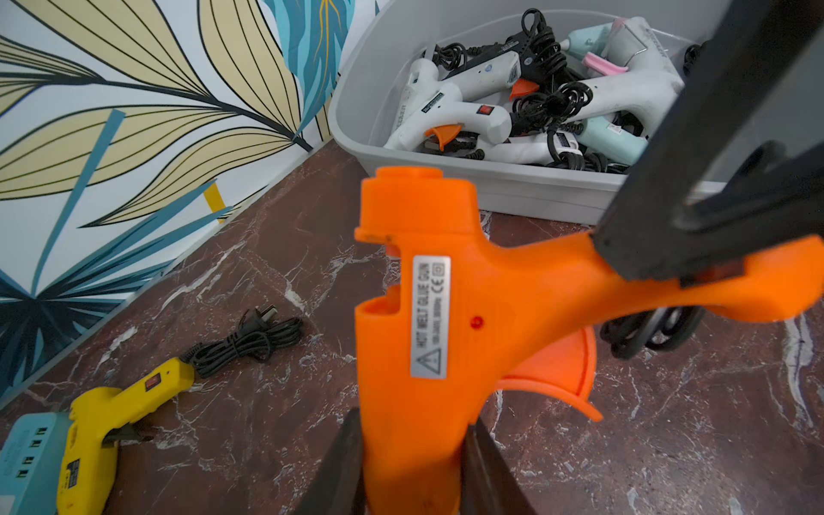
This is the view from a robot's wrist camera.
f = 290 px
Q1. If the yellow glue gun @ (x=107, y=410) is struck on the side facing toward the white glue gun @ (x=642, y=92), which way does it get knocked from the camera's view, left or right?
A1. Left

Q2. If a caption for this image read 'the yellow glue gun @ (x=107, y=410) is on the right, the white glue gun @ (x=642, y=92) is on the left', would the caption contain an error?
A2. Yes

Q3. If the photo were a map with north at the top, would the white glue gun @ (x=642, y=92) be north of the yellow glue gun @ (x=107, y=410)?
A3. Yes

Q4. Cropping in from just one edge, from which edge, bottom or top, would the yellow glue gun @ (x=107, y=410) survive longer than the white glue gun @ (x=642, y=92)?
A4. Top

